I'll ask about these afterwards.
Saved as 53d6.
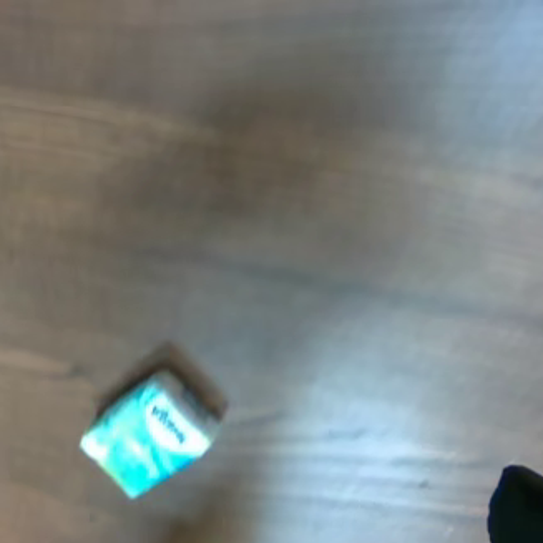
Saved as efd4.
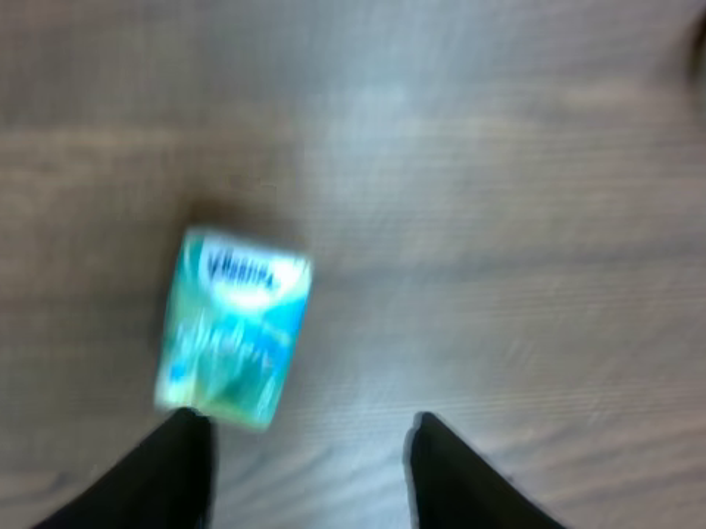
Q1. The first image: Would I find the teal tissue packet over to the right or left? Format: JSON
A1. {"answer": "left"}

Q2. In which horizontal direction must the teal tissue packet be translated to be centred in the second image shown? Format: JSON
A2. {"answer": "right"}

